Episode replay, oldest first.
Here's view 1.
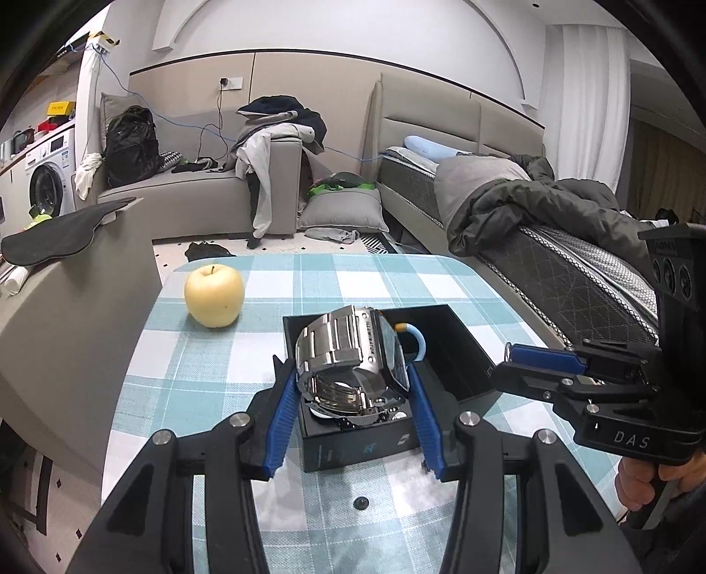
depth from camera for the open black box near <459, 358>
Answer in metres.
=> It's roughly 0.261 m from the lens.
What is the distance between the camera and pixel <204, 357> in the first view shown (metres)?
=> 0.266 m, roughly.
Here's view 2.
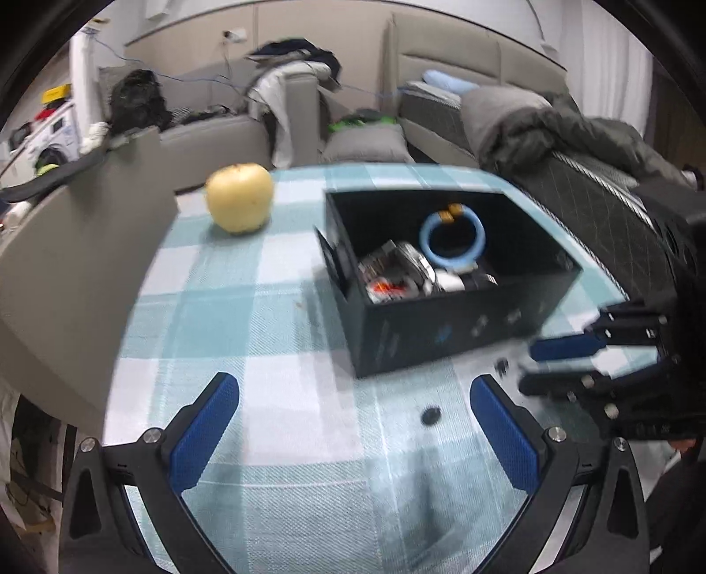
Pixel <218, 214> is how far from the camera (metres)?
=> Approximately 0.238 m.
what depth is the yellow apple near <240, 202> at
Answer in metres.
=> Its depth is about 0.235 m.
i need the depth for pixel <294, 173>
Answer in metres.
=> Approximately 0.397 m.
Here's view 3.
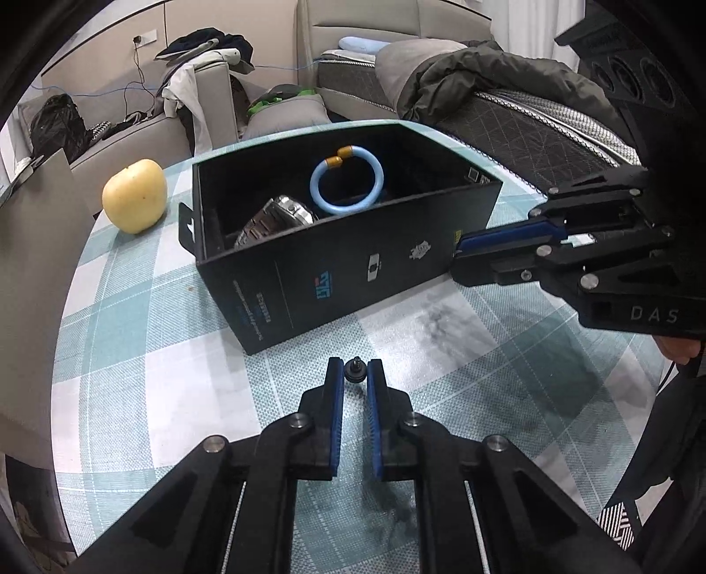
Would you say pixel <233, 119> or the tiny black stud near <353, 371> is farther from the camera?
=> Pixel <233, 119> is farther.
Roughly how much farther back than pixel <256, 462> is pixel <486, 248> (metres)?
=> 0.055 m more distance.
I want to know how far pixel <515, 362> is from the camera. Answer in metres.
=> Estimated at 0.145 m.
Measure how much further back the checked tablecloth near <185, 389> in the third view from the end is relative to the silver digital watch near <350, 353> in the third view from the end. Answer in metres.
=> About 0.140 m.
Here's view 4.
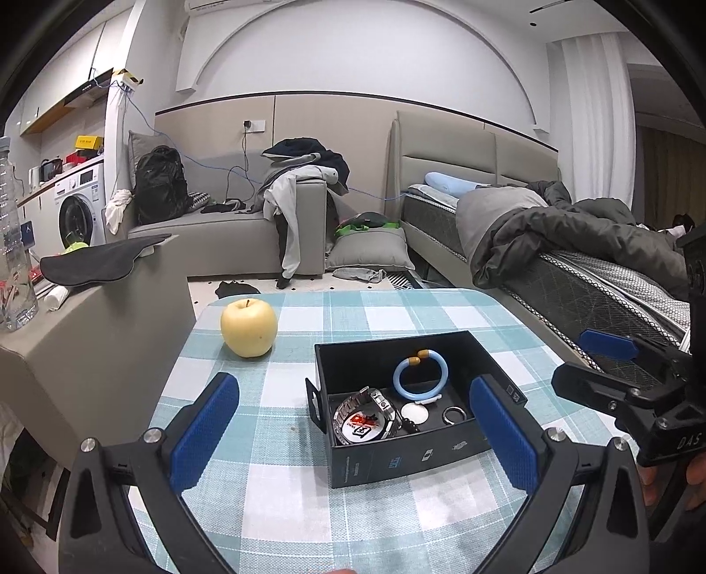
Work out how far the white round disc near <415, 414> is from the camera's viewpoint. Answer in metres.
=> Roughly 0.266 m from the viewpoint.
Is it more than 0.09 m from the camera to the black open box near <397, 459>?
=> Yes.
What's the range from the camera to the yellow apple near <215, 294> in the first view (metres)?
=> Looks like 0.269 m.
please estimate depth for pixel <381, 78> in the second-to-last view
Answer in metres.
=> Depth: 0.702 m.
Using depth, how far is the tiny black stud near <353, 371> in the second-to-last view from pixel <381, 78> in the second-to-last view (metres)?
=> Roughly 0.992 m in a straight line.
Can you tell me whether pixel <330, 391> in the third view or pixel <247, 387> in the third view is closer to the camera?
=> Pixel <330, 391> in the third view, it seems.
